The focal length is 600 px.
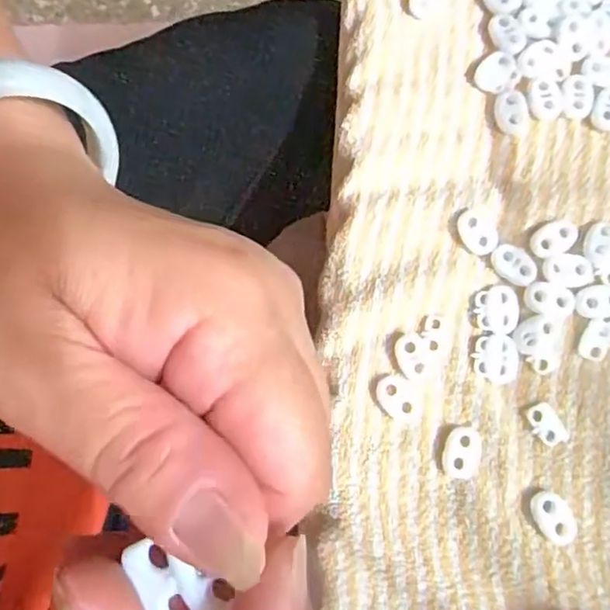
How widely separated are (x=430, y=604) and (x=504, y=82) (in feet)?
0.805

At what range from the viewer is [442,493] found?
265 mm

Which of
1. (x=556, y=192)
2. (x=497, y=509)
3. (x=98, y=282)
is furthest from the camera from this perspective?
(x=556, y=192)

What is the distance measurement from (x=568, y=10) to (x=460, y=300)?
0.160 meters

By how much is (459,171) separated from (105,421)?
23.5 cm

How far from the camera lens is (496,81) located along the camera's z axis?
299 mm

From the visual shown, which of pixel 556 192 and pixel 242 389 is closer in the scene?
pixel 242 389

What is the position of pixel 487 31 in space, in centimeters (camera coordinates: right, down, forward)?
(9.3, -13.9, 30.6)

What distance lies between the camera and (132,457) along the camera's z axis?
10.4 cm

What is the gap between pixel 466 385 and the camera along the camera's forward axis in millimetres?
272

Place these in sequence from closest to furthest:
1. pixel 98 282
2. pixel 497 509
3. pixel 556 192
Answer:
pixel 98 282 → pixel 497 509 → pixel 556 192

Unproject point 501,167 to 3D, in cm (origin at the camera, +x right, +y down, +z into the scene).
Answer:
(9.6, -6.8, 29.5)

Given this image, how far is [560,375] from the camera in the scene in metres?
0.276

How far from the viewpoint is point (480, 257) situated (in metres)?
0.282

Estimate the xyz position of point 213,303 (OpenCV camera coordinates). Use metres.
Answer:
(-0.017, 0.000, 0.112)

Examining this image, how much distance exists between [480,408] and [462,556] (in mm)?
64

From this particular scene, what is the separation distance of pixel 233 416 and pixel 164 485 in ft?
0.056

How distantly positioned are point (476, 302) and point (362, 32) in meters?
0.149

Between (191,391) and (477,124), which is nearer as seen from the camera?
(191,391)

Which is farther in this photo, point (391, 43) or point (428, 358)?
point (391, 43)

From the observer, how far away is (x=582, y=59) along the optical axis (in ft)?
0.984

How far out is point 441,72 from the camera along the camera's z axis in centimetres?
30.3

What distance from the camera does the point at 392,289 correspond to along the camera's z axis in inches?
10.88
